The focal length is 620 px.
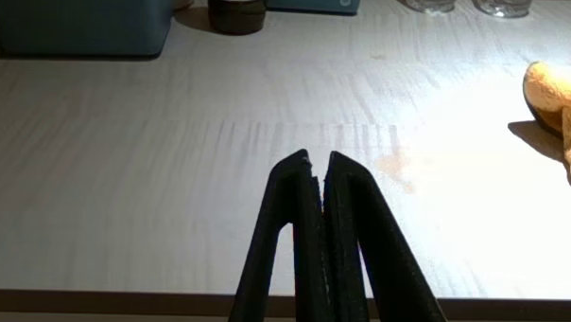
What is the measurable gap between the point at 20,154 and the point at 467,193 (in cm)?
34.4

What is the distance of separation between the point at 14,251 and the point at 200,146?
0.166 meters

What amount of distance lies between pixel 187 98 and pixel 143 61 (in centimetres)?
9.4

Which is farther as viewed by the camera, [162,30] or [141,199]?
[162,30]

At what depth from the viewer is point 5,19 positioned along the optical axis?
58.8 centimetres

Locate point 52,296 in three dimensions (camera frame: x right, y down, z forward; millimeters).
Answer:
(-141, 82, 364)

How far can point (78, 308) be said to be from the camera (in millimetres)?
368

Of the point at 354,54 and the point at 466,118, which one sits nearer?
the point at 466,118

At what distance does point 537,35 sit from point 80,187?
0.539 m

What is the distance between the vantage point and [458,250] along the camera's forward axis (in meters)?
0.404

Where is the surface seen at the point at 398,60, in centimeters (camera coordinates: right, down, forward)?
(11.6, -10.2, 64.4)

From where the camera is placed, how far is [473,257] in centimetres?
39.9

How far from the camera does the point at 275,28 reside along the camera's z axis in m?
0.699

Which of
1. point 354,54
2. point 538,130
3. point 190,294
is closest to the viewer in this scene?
point 190,294

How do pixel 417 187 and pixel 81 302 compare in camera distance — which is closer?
pixel 81 302

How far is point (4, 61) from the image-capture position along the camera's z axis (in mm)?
606

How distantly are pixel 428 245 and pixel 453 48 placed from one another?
0.331 metres

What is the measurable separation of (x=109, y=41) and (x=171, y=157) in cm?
18.7

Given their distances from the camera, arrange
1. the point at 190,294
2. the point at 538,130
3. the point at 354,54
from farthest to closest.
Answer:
the point at 354,54, the point at 538,130, the point at 190,294

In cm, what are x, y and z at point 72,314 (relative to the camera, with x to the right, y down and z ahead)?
(-13.2, 9.5, 37.1)

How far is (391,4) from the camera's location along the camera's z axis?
0.782m

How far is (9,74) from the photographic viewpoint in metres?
0.584

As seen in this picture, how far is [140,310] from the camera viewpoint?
37.0cm
